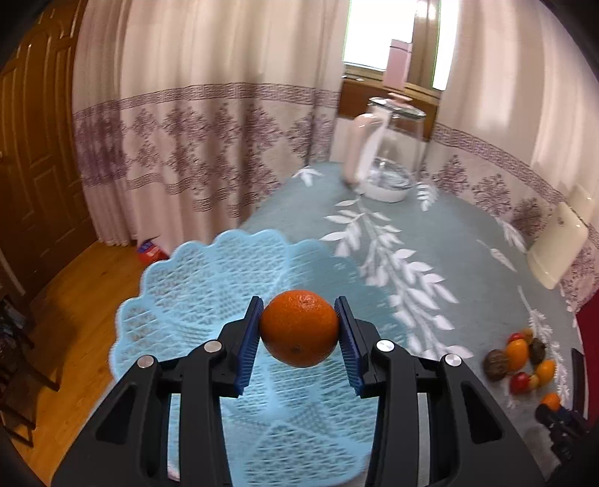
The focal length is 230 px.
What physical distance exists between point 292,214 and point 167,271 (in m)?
0.205

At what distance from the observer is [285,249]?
22.0 cm

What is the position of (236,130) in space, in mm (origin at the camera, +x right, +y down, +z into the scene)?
(-177, -336, 597)

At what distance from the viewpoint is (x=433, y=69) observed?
46.5 cm

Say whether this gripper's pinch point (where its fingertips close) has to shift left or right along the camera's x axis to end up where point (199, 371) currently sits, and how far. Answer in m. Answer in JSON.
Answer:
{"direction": "left", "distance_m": 0.030}

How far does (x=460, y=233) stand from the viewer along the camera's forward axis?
364 millimetres

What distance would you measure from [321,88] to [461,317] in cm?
59.5

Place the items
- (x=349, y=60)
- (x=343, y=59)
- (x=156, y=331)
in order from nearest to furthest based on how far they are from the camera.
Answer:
(x=156, y=331)
(x=343, y=59)
(x=349, y=60)

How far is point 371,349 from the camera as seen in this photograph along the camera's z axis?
0.074 meters

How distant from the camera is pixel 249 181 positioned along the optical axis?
734mm

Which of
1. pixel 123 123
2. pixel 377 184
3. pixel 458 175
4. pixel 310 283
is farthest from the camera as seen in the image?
pixel 123 123

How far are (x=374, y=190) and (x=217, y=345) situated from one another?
15.91 inches

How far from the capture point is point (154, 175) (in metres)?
0.901

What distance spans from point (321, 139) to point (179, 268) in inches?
21.84

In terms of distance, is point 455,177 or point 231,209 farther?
point 231,209

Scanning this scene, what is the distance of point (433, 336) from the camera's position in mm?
211

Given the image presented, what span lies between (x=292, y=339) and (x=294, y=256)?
13.1 centimetres

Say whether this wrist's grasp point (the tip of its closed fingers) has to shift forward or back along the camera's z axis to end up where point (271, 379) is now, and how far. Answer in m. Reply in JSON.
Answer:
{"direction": "forward", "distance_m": 0.033}

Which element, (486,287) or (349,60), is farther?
(349,60)

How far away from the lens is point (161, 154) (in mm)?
763

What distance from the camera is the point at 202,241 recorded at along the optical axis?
87.7cm

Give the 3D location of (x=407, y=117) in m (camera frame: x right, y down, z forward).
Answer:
(0.193, -0.225, 0.325)

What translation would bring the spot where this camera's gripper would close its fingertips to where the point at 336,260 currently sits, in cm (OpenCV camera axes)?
(3.7, -2.1, 8.1)

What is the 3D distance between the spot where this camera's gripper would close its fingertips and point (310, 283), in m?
0.089

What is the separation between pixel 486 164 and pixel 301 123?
53.0cm

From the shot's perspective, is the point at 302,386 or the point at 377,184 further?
the point at 377,184

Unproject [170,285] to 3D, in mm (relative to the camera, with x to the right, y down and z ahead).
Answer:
(-105, 33, 168)
